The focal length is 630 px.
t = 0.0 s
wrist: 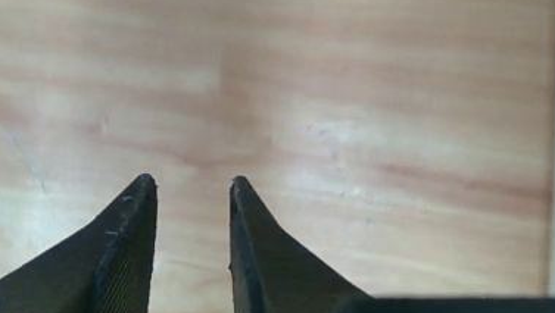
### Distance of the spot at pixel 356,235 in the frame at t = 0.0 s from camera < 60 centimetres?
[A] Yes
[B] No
A

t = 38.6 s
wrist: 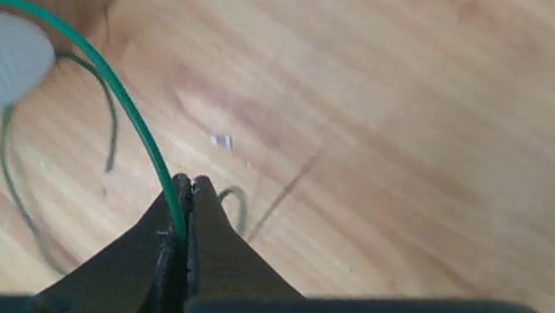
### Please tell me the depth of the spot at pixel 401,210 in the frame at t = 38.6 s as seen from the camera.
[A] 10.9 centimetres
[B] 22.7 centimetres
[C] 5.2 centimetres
B

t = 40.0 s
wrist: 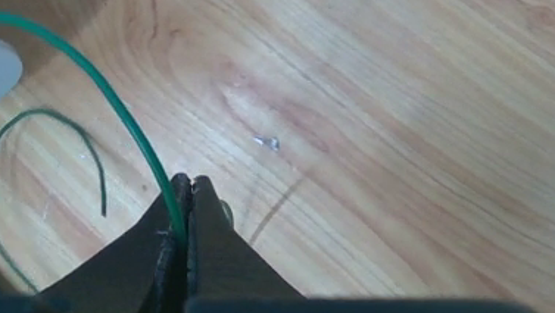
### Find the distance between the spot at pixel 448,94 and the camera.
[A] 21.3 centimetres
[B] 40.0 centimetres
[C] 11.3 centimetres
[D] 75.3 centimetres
A

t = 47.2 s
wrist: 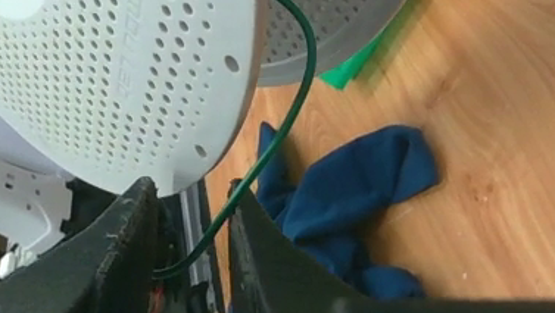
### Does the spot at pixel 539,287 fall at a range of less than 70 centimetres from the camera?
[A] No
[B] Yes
B

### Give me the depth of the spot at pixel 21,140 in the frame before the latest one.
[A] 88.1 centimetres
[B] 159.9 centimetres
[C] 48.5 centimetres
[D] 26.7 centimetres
D

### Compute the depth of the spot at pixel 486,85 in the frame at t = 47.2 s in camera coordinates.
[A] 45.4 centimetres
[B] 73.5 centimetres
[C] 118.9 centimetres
A

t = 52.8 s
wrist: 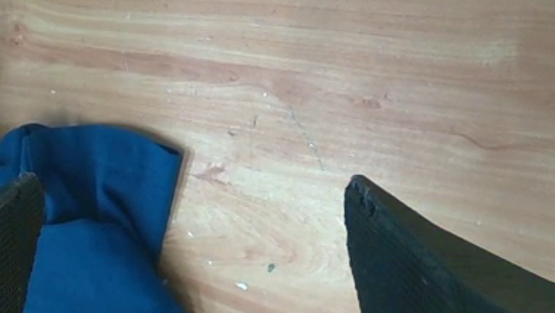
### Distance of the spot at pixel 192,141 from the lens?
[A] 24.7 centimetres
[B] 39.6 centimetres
B

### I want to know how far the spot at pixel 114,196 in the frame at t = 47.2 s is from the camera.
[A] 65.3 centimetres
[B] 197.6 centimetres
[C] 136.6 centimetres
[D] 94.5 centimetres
A

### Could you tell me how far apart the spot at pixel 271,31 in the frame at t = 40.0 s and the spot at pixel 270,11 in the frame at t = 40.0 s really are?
0.7 centimetres.

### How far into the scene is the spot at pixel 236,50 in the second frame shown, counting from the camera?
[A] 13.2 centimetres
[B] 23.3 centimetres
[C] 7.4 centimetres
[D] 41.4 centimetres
B

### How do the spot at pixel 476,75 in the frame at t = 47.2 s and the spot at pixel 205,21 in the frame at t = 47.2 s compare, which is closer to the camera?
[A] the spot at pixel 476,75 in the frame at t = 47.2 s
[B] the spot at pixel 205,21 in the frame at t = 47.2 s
B

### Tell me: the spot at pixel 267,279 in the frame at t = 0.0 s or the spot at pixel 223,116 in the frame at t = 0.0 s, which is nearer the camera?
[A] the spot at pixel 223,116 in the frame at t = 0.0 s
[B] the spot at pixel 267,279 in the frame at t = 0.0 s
B

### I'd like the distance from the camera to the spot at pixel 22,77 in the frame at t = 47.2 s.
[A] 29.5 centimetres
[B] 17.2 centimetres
B

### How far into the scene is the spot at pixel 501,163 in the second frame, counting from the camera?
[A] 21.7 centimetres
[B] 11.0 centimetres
A

